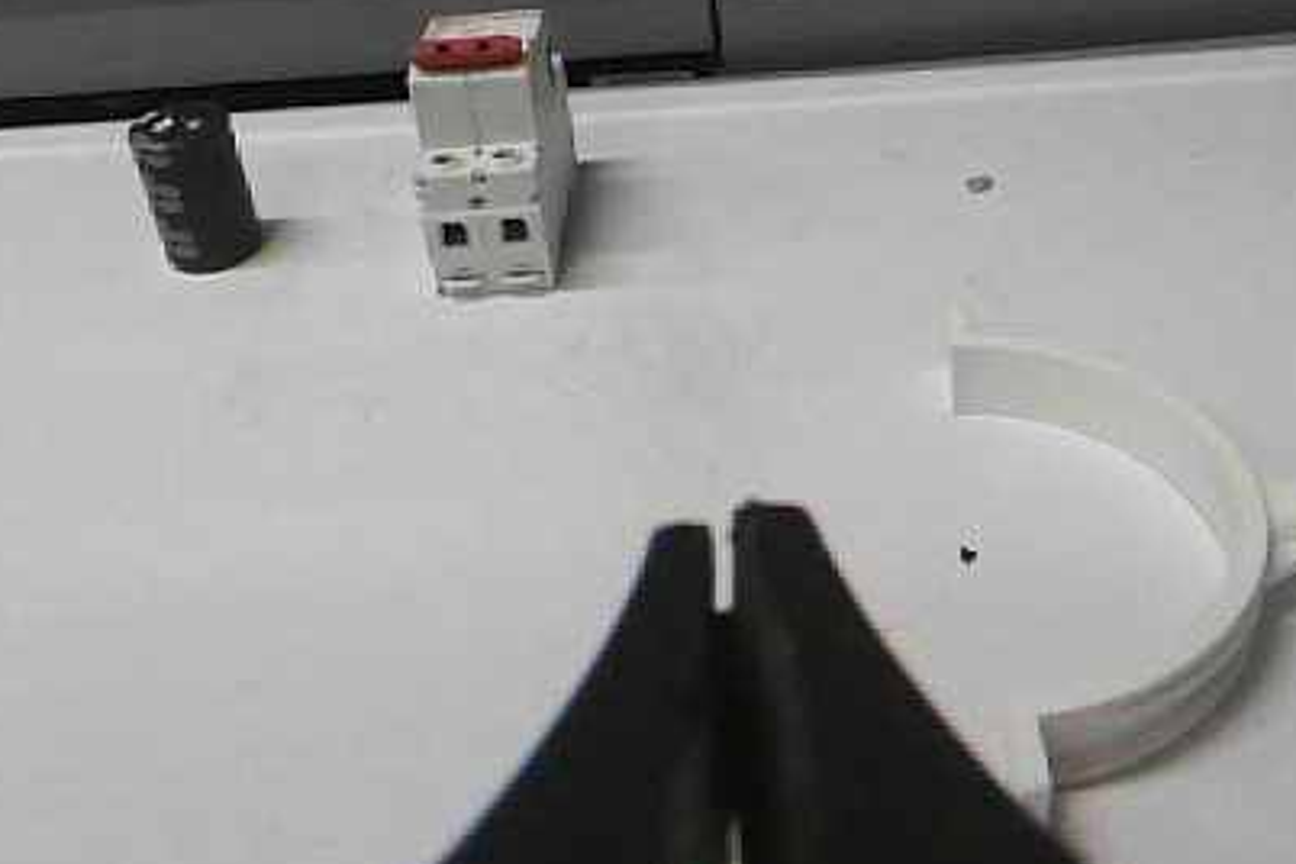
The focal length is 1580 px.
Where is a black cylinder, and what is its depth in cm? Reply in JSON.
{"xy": [185, 146], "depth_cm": 47.5}
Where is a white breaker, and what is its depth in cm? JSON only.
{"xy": [485, 72], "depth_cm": 45.1}
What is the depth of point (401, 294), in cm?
47.6
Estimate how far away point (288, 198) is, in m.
0.533
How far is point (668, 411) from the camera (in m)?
0.415
